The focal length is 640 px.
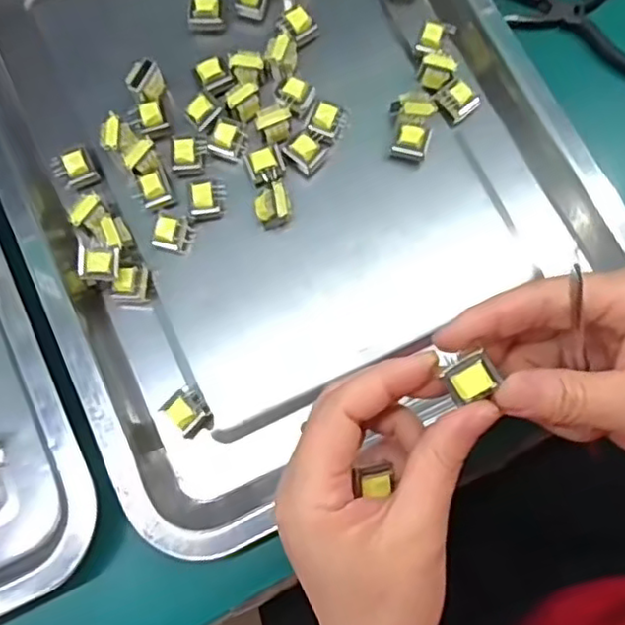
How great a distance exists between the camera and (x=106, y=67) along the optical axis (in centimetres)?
38.3

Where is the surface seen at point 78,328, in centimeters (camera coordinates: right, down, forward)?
(-12.0, 0.8, 32.8)

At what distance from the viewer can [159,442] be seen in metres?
0.327

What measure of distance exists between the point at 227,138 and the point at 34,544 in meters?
0.230

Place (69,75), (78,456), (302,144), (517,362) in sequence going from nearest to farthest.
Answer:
1. (517,362)
2. (78,456)
3. (302,144)
4. (69,75)

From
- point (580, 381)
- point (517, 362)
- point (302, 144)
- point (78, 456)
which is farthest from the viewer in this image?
point (302, 144)

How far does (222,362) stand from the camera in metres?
0.340

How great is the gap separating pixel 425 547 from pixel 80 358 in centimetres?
19.2

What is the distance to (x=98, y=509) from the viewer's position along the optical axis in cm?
30.2

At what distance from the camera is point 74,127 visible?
369 mm

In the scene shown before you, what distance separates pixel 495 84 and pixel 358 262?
5.25 inches

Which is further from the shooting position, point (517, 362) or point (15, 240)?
point (15, 240)

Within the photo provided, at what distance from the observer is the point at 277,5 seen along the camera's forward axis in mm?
383

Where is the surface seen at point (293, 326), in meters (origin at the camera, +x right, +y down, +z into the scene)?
(-0.010, 0.008, 0.345)

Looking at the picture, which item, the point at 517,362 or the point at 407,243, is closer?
the point at 517,362

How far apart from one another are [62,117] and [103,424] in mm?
182

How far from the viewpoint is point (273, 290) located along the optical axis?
34.8 centimetres

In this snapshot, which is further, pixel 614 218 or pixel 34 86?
pixel 34 86

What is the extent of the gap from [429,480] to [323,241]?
0.513 feet

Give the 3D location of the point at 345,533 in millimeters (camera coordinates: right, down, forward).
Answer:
(12, 80, 231)

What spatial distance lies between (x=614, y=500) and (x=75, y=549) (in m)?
0.329

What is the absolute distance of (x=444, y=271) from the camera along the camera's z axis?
0.347m

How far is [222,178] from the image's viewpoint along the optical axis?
0.358 meters
